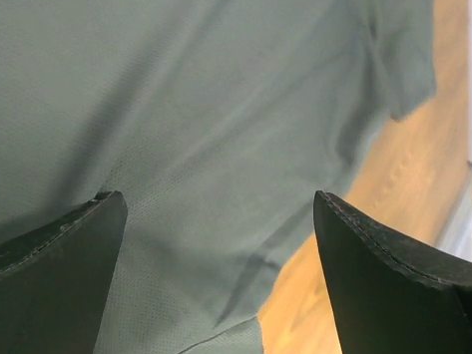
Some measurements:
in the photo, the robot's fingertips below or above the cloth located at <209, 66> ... below
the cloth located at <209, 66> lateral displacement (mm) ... left by 5
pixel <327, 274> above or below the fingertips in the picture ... below
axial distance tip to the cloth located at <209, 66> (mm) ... 67
